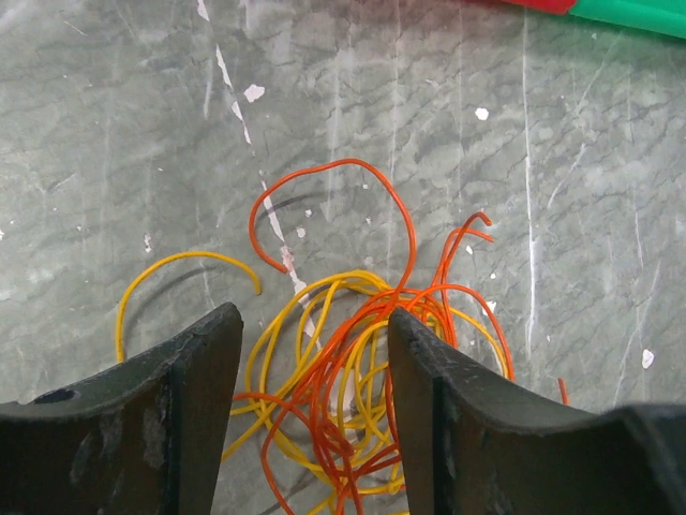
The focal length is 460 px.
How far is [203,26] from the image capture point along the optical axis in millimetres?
184

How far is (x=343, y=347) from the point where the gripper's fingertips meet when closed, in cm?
4.1

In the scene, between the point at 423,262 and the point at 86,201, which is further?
the point at 423,262

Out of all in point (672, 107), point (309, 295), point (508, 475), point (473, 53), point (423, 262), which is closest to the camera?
point (508, 475)

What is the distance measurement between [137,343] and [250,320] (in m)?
0.04

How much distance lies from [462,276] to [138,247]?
5.47 inches

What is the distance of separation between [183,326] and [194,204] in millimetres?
46

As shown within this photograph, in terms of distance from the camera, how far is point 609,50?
26.7 cm

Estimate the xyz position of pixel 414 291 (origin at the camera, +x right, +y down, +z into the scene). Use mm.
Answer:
(31, 15, 203)

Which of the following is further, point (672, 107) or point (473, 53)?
point (672, 107)

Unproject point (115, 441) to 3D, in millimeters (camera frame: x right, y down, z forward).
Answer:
(-31, 25, 62)

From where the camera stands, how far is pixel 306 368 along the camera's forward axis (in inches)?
7.13

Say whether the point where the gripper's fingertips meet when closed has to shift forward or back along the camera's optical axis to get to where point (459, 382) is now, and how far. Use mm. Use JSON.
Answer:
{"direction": "back", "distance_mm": 63}

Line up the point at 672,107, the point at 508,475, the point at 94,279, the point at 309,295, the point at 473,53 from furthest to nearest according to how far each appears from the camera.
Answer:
the point at 672,107, the point at 473,53, the point at 309,295, the point at 94,279, the point at 508,475

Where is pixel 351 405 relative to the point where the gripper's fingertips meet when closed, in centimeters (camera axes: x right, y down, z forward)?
(1.3, 4.1, 3.6)

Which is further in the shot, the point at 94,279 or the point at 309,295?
the point at 309,295

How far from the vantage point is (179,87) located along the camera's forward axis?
0.18 m

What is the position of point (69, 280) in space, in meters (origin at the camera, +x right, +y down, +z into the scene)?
(-0.095, 0.008, 0.157)

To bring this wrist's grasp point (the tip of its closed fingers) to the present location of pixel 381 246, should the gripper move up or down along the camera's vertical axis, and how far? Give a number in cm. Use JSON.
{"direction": "up", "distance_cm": 2.3}

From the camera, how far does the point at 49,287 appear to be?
15.5 cm

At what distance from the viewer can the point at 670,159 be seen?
0.28 metres

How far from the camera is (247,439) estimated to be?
0.17 m

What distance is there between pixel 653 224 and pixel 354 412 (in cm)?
20.6

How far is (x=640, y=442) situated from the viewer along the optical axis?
35mm

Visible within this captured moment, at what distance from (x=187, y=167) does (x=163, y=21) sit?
59mm

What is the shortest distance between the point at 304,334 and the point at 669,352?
21.1 centimetres

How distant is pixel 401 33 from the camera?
21.7 cm
